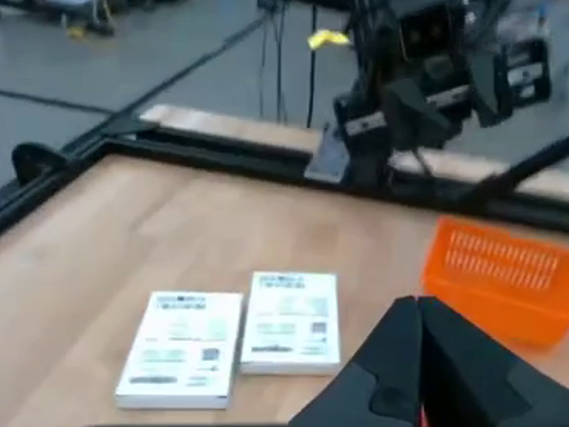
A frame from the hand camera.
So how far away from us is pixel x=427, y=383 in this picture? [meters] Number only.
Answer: 0.084
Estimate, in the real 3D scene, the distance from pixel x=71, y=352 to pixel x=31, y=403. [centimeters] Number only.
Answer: 5.0
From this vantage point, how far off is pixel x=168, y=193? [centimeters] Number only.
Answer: 65.1
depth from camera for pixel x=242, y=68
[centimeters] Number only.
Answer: 332.1
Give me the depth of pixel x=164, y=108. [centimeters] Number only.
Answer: 84.7
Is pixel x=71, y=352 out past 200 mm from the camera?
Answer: Yep.
